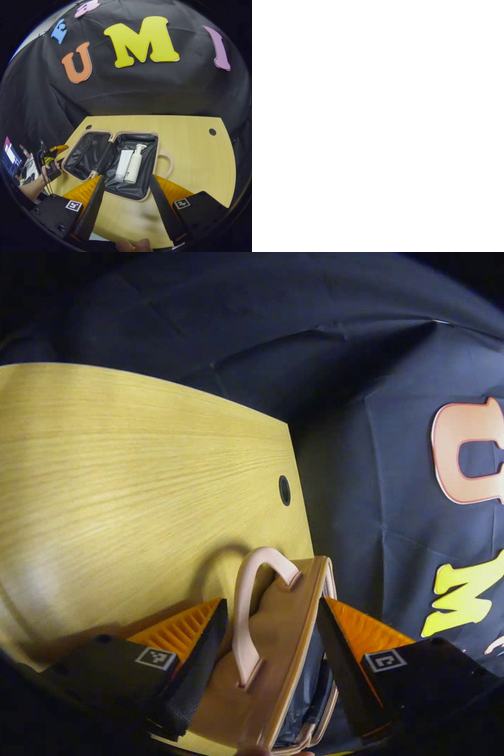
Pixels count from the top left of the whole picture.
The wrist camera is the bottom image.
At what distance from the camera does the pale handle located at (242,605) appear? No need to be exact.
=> 13cm
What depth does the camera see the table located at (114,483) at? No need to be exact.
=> 10cm
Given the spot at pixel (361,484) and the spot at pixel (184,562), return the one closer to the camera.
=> the spot at pixel (184,562)
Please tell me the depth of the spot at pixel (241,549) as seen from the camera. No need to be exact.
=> 22cm
